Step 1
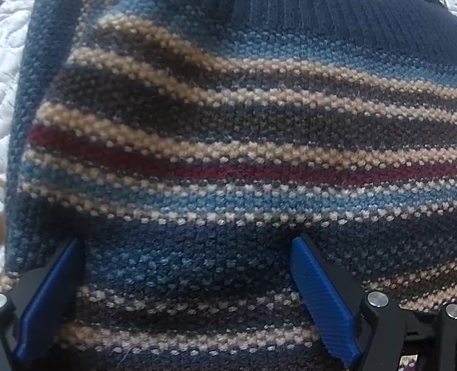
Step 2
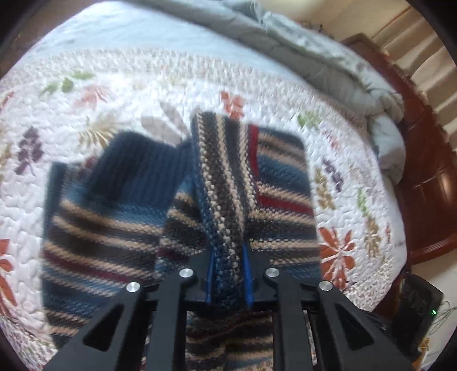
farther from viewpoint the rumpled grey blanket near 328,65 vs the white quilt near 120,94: the rumpled grey blanket
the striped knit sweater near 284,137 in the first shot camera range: 11 centimeters
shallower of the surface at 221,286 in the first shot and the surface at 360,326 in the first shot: the surface at 360,326 in the first shot
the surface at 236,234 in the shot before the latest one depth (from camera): 10 centimeters
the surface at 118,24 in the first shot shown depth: 10 centimeters
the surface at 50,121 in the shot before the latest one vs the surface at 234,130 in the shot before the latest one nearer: the surface at 50,121 in the shot before the latest one
